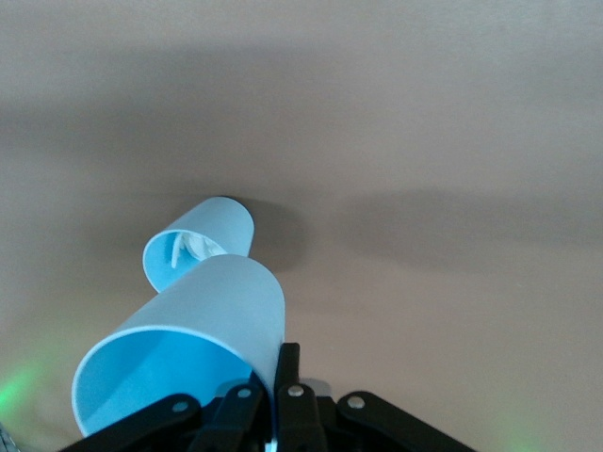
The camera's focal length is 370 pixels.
<question>For this image, determine the depth of the held cup at (188,353). [centimetres] Tell me briefly.</question>
<answer>In camera coordinates, the held cup at (188,353) has a depth of 19.1 cm.</answer>
<question>Tell me the distance from the viewpoint to point (223,232). [centimetres] Tell me briefly.</question>
<answer>Point (223,232) lies at roughly 27.7 cm from the camera.</answer>
